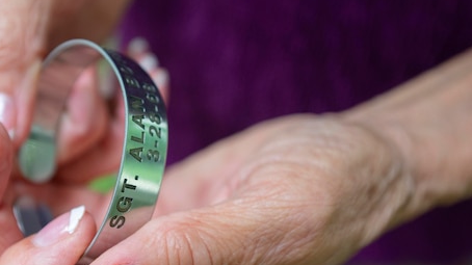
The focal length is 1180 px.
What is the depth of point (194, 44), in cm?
41.4
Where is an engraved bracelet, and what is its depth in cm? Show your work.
Pixel: (133, 146)
Edges: (81, 40), (114, 243)
Size in pixels = √((114 - 81)² + (243 - 40)²) = 206 px
True size ≈ 5.8 cm
Depth = focal length × true size / size in pixels = 1180 × 5.8 / 206 = 33.2 cm
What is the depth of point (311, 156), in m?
0.315
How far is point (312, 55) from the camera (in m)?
0.390
